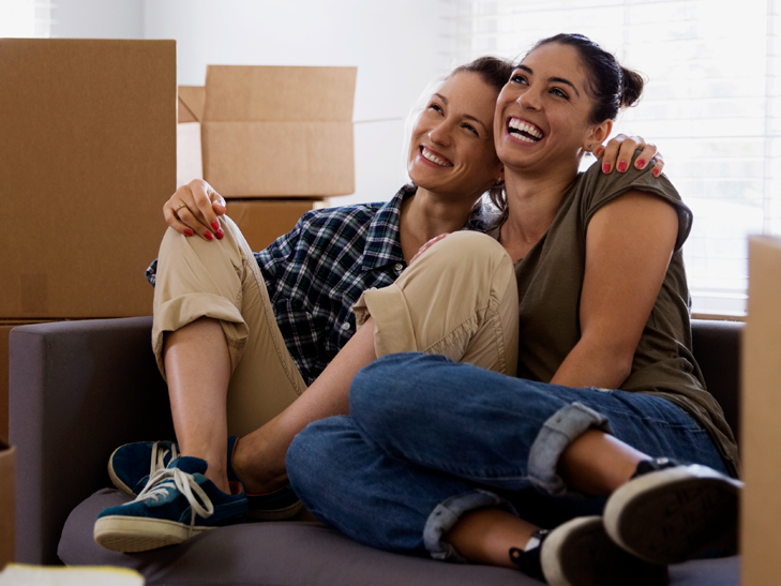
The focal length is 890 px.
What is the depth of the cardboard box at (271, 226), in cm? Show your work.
Endpoints: (226, 205), (328, 205)
Physical size ≈ 23.6 cm
Size in the image = 328 - 226 = 102 px
Depth = focal length × physical size / size in the image = 890 × 23.6 / 102 = 205.9 cm
